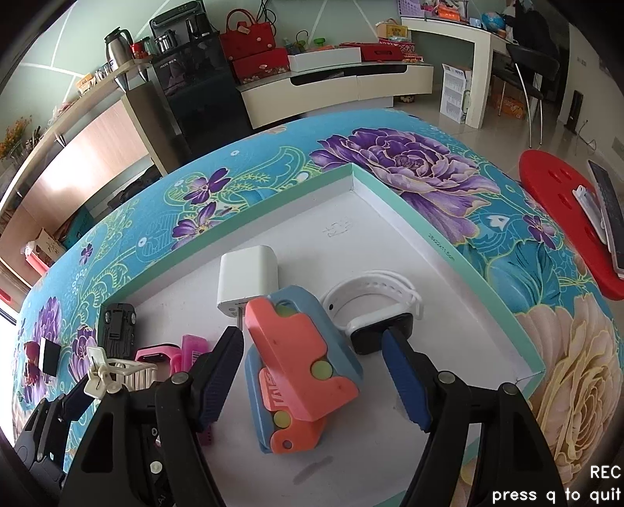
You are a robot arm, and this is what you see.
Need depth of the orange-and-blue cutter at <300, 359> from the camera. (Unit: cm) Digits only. 10.5
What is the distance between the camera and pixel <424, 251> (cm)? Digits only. 16.8
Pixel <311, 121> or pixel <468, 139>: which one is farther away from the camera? pixel <468, 139>
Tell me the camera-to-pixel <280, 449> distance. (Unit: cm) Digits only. 10.0
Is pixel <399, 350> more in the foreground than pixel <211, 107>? Yes.
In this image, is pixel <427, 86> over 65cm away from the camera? Yes.
